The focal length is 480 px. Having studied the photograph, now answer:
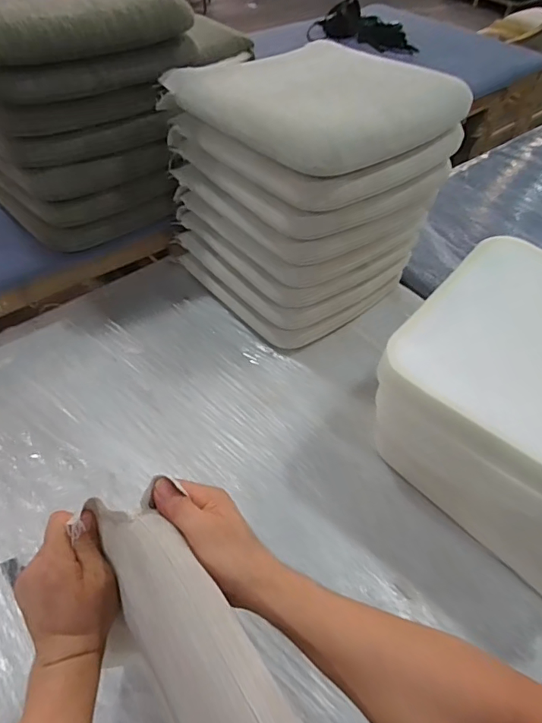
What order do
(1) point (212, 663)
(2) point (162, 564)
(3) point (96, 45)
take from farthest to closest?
(3) point (96, 45) → (2) point (162, 564) → (1) point (212, 663)

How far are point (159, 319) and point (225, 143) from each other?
46.1 cm

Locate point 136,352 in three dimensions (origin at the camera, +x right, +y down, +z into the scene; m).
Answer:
(-0.305, -0.021, 1.088)

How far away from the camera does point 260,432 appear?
0.974m

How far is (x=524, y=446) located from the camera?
3.090 feet

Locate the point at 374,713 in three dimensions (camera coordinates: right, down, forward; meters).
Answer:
(0.080, 0.271, 0.370)

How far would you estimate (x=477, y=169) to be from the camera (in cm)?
173.1

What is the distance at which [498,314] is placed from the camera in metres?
0.895

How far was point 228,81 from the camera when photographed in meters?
0.823

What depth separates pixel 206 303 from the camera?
3.982ft

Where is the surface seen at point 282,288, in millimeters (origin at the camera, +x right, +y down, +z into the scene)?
(22, -150, 983)

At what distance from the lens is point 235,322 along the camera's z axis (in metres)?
1.168

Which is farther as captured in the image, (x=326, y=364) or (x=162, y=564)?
(x=326, y=364)

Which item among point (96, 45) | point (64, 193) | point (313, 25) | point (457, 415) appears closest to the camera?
point (457, 415)

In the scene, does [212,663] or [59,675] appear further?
[59,675]

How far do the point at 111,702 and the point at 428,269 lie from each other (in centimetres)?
118.4

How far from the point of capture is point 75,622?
1.362 feet

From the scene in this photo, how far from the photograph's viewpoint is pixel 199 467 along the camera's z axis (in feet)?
2.990

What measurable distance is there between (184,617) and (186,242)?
997 mm

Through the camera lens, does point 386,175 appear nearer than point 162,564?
No

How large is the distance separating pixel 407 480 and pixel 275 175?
0.598 metres

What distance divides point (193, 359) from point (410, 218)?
1.883ft

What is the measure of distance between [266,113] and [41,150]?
47.2cm
